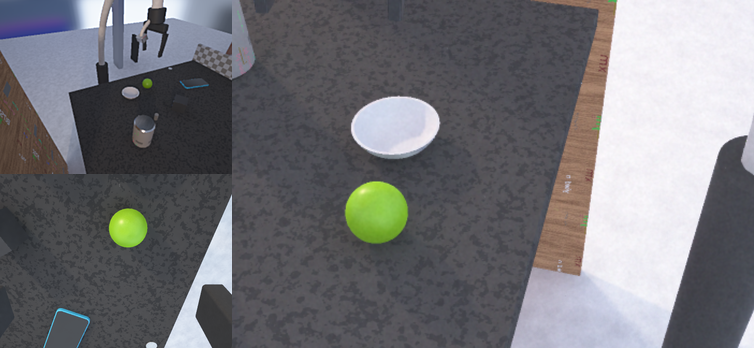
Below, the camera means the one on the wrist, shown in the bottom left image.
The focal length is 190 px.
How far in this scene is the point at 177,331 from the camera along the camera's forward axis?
1.534m

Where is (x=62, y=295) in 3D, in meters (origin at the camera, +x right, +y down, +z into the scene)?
(-0.107, 0.069, 0.372)

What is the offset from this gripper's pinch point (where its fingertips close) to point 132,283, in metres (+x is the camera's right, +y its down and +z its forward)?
(0.038, 0.024, 0.265)

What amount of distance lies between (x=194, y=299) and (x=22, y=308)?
1.275 m

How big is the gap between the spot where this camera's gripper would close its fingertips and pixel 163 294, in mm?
295

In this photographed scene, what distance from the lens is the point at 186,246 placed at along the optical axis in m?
0.316

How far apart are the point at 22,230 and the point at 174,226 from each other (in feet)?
0.823

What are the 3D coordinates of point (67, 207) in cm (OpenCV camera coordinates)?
(-7.6, -8.4, 29.4)

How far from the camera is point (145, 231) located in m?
0.262

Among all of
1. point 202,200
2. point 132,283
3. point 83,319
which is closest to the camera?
point 202,200

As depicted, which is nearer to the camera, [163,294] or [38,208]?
[38,208]

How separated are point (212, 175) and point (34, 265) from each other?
1.069 feet

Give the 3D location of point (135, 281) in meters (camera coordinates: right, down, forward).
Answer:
(0.036, 0.039, 0.352)

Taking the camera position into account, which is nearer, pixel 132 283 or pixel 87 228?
pixel 87 228

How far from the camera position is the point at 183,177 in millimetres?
269

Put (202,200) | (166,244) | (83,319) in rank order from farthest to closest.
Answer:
(83,319) → (166,244) → (202,200)

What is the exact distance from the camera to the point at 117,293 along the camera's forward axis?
14.40 inches

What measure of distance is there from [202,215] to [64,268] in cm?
25.3

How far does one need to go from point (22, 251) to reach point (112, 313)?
21.2 cm

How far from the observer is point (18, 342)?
1.446ft

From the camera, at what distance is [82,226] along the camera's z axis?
0.307 metres

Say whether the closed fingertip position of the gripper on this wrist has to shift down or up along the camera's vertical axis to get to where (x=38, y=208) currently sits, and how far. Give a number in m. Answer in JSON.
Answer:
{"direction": "up", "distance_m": 0.103}

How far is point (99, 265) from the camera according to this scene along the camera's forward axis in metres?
0.339

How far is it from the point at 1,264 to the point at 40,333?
18.2cm

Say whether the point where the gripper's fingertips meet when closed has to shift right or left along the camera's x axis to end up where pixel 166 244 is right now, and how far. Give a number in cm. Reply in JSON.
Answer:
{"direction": "right", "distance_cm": 9.1}

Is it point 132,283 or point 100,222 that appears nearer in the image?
point 100,222

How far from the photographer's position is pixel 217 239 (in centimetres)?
116.7
